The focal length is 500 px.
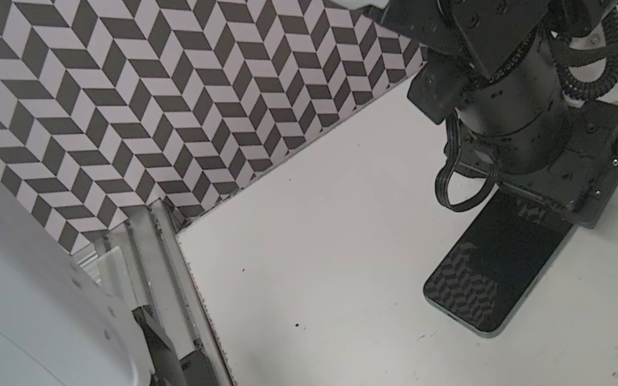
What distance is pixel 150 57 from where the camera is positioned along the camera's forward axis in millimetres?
514

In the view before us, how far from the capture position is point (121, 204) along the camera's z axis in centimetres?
57.3

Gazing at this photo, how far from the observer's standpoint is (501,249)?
0.387 meters

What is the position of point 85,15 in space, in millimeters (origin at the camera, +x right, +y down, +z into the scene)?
(-192, -140, 474)

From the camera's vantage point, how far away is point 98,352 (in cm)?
23.5

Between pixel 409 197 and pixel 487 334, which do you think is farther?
pixel 409 197

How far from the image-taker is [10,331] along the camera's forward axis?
0.210 metres

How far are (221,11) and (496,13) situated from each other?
346 mm

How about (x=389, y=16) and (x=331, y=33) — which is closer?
(x=389, y=16)

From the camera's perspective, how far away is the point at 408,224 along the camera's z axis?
0.446 m

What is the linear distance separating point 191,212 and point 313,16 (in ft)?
0.832

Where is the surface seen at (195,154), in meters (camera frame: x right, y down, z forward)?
(-0.124, -0.036, 0.585)

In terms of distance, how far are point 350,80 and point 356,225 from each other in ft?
0.726

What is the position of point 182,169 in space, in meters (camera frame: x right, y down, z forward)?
(-0.140, -0.020, 0.584)

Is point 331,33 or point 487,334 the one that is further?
point 331,33

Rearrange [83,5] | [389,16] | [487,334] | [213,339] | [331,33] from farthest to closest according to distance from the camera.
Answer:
1. [331,33]
2. [83,5]
3. [213,339]
4. [487,334]
5. [389,16]

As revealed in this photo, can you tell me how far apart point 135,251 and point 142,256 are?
0.014 metres

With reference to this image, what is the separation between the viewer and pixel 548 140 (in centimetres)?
30.9

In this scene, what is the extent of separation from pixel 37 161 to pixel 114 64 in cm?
11.9

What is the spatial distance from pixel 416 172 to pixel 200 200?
0.269 meters

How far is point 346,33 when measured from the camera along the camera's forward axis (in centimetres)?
59.4

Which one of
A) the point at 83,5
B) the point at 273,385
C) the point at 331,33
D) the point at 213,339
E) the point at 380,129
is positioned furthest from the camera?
the point at 331,33

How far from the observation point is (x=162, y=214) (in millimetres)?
564
